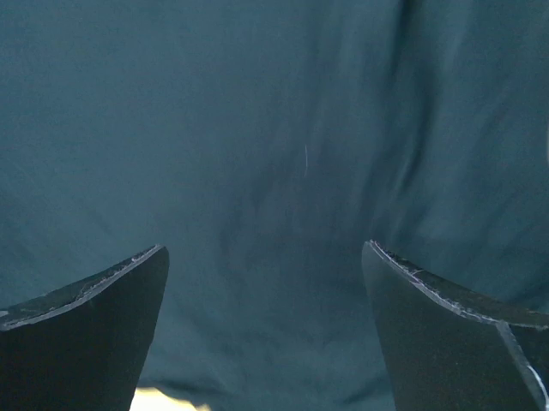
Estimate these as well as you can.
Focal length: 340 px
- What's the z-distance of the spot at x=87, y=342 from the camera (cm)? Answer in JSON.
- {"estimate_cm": 8.6}
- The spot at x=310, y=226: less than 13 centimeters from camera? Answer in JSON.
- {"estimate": false}
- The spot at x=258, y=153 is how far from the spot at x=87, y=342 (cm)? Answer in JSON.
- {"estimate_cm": 18.1}
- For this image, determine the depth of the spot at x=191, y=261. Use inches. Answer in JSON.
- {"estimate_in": 10.8}
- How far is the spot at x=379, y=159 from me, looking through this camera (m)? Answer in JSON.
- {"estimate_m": 0.224}
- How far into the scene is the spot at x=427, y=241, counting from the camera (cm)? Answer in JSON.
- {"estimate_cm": 22.1}
